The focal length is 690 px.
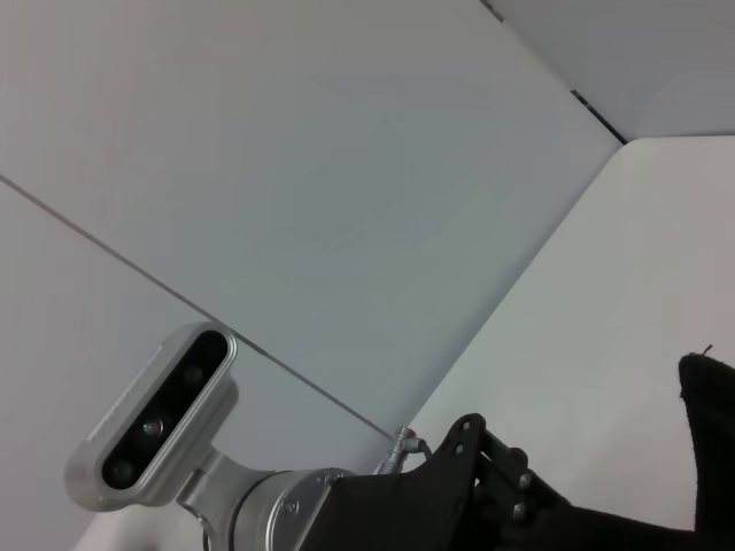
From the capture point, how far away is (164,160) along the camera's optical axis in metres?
0.619

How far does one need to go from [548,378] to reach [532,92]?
1.000 ft

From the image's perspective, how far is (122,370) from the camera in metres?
0.638

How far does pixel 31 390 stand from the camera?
2.027ft

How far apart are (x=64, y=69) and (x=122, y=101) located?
0.163ft

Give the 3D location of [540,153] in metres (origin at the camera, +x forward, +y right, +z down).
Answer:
(0.735, 0.174, -0.130)

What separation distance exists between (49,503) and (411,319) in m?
0.379

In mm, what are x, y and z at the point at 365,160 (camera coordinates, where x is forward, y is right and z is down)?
(677, -9, -114)

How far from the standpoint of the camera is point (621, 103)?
705mm

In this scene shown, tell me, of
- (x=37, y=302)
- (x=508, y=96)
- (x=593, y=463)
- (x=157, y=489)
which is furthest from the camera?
(x=508, y=96)

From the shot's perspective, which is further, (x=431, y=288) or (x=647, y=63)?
(x=431, y=288)

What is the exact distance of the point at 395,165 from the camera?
68.8cm

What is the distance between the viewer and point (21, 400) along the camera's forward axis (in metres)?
0.616

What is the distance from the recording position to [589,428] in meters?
0.518

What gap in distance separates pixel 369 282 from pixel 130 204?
236 mm

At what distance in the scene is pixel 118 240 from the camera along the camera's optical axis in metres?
0.619

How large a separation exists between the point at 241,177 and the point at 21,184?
0.182 metres

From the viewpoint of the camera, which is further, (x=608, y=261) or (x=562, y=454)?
(x=608, y=261)

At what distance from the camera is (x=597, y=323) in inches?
23.09

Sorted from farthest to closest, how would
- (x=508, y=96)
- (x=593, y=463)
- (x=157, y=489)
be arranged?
(x=508, y=96) > (x=593, y=463) > (x=157, y=489)

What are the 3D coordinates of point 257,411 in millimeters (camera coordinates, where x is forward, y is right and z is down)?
(685, -115, 133)

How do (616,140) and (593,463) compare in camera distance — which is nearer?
(593,463)

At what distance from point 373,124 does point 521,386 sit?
0.283m
